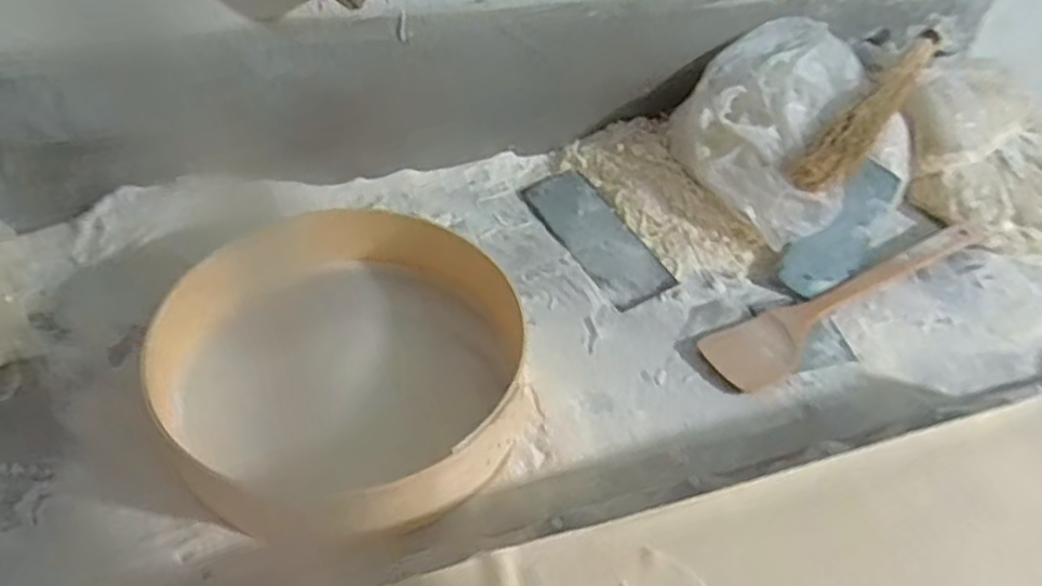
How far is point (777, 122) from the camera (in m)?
0.774
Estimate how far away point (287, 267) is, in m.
0.589
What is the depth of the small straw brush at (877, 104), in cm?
82.7
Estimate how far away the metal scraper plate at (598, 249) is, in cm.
81.1
